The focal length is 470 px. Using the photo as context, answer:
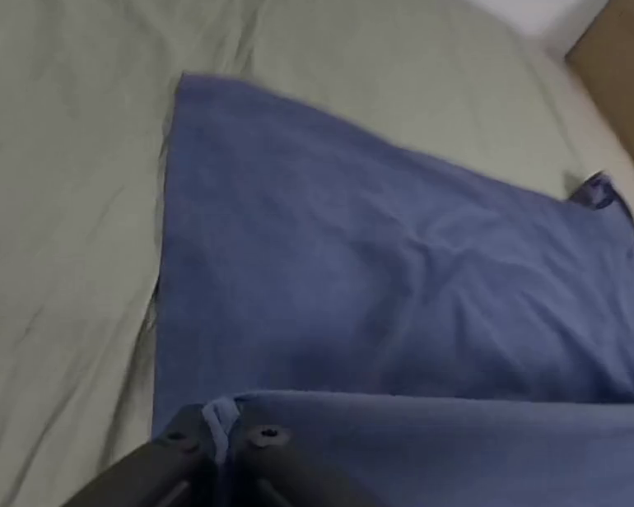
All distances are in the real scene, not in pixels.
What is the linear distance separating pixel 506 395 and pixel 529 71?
0.718m

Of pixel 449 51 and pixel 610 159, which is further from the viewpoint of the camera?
pixel 610 159

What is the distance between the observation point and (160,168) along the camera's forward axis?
0.854 ft

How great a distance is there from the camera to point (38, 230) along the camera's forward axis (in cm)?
20.1

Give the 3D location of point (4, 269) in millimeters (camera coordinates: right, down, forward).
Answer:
(-143, 10, 183)

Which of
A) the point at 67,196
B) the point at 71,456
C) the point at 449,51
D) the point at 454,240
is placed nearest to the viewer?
the point at 71,456

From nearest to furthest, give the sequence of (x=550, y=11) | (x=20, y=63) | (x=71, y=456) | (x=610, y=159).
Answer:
1. (x=71, y=456)
2. (x=20, y=63)
3. (x=610, y=159)
4. (x=550, y=11)

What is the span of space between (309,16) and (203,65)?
0.197 metres

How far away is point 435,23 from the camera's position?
0.677m

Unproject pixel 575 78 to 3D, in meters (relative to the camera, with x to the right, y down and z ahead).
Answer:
(0.676, -0.418, 1.042)

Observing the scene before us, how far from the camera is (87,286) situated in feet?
0.659

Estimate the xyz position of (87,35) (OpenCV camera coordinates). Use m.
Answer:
(-0.167, -0.164, 0.295)

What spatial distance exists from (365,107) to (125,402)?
0.322 m

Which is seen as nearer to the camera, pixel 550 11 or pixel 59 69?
pixel 59 69

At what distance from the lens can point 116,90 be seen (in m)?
0.277

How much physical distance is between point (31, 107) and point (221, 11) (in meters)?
0.230

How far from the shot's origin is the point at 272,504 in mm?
76

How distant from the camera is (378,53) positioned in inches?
19.40

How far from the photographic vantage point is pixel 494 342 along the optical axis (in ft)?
1.014

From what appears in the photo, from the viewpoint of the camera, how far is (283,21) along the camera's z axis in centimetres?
43.6

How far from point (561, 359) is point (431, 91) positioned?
31.1 centimetres

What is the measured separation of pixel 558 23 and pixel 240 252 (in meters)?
1.185

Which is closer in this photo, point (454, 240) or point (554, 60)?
point (454, 240)
